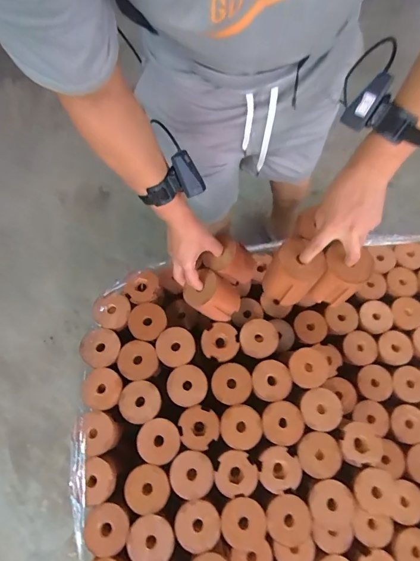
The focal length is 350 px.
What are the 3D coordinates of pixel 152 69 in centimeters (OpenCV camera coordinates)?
(-9.8, -35.8, 58.8)

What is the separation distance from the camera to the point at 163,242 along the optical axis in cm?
120.4

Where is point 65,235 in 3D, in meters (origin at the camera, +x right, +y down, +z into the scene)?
(-0.506, -0.157, 1.209)

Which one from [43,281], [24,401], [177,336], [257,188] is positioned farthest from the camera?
[257,188]

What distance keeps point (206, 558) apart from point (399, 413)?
1.585ft

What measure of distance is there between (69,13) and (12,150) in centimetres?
124.4

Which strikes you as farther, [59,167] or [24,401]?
[59,167]

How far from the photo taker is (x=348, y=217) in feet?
1.60

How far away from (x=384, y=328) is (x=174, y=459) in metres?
0.54

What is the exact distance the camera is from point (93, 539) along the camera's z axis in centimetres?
57.5

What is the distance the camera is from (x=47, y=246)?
1209 mm

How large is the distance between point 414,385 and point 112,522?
2.188 feet

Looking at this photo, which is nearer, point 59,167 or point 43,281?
point 43,281

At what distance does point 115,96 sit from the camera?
0.43 m

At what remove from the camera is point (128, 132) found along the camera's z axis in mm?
454

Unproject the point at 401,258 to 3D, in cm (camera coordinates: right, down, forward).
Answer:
(47.6, -5.5, 85.9)

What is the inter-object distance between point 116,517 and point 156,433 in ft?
0.47

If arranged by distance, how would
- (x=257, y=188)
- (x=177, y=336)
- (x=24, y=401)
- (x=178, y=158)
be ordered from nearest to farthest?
(x=178, y=158)
(x=177, y=336)
(x=24, y=401)
(x=257, y=188)

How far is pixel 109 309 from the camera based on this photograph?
713 millimetres

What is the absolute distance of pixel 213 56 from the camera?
15.44 inches

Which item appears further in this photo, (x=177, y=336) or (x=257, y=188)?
(x=257, y=188)

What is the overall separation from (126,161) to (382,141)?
33.5 centimetres

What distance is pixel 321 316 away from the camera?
2.652 feet
